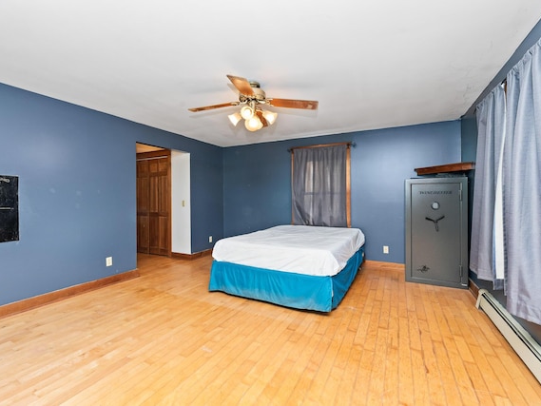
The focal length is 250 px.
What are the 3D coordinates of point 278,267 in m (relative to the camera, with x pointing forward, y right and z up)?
(2.82, 0.09, -0.72)

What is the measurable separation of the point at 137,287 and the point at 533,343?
4033 mm

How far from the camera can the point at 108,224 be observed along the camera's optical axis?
362 cm

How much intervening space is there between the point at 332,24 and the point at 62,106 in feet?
10.8

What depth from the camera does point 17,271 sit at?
274cm

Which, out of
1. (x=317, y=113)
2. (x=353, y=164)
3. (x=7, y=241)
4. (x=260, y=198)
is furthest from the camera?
(x=260, y=198)

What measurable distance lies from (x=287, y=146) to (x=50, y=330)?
14.3 feet

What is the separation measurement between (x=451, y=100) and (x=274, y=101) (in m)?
2.28

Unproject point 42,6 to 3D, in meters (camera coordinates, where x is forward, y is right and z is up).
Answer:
(1.59, -1.42, 1.23)

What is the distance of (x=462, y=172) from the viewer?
142 inches

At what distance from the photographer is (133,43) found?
1957 millimetres

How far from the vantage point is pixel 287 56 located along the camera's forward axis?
213cm

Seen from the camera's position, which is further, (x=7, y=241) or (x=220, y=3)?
(x=7, y=241)

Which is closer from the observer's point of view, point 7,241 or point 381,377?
point 381,377

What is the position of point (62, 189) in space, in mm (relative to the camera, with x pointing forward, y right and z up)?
(3120, -2558, 164)

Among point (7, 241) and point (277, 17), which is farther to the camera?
point (7, 241)

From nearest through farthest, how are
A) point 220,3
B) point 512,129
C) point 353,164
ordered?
point 220,3, point 512,129, point 353,164

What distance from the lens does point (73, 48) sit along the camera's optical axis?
80.3 inches

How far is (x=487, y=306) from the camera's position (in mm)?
2493

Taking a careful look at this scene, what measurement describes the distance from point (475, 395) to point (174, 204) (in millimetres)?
5008

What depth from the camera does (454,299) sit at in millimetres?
2973

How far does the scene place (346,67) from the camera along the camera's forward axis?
7.67ft

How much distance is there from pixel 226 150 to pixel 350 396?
16.9ft
